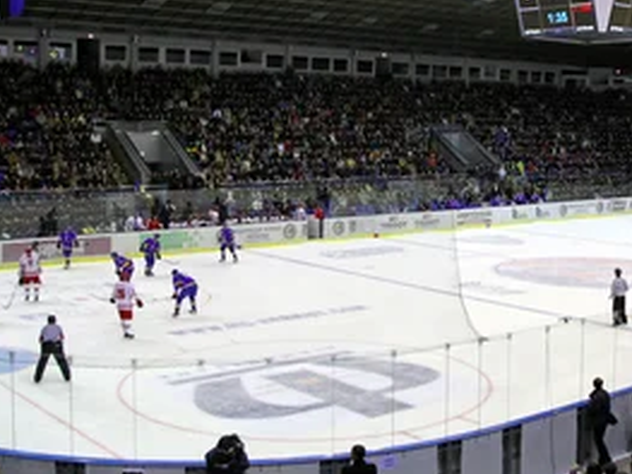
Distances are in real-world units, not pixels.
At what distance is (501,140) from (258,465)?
38003mm

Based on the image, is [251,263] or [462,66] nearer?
[251,263]

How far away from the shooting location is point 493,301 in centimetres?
2176

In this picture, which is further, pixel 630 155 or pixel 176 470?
pixel 630 155

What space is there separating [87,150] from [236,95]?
901cm

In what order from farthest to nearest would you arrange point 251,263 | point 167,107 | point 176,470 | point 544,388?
point 167,107 → point 251,263 → point 544,388 → point 176,470

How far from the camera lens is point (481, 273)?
2600 centimetres

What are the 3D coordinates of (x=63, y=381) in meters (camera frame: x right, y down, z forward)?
(-2.98, 1.70, 12.66)

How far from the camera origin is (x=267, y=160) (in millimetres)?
38393

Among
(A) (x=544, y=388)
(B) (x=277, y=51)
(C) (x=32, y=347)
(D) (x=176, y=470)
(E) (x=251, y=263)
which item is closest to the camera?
(D) (x=176, y=470)

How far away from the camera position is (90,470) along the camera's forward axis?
10.6 metres

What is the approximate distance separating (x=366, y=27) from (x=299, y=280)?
22.9m

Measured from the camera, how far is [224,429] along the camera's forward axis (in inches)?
512

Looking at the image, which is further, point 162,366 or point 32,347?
point 32,347

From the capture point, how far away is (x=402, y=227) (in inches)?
1351

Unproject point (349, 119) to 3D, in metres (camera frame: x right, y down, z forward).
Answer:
(1.47, -5.10, 43.27)

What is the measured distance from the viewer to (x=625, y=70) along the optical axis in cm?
5872

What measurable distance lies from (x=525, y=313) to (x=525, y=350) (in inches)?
324

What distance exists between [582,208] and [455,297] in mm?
19539

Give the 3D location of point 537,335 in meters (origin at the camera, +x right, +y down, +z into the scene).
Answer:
(2.79, 1.24, 12.56)

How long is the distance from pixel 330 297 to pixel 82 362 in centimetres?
1035

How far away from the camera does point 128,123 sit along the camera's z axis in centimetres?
3757

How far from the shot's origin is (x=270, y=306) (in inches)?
836
